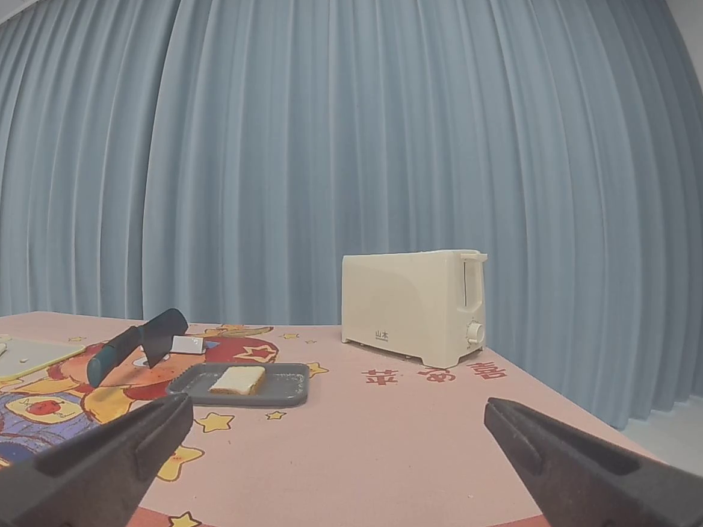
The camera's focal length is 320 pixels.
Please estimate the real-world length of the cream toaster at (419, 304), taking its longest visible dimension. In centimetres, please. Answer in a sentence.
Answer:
The real-world length of the cream toaster at (419, 304) comes to approximately 23.4 cm.
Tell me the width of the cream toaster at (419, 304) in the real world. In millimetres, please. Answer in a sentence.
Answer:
To fit around the cream toaster at (419, 304), the fingers should spread 146 mm.
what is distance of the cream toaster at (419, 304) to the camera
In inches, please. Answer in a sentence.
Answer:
From the viewpoint of this photo, the cream toaster at (419, 304) is 16.5 in away.
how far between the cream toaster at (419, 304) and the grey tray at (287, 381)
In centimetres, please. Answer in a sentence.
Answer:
The grey tray at (287, 381) lies at a distance from the cream toaster at (419, 304) of about 20.0 cm.
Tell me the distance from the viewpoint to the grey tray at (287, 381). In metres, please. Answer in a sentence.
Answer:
The z-distance from the camera to the grey tray at (287, 381) is 0.356 m.
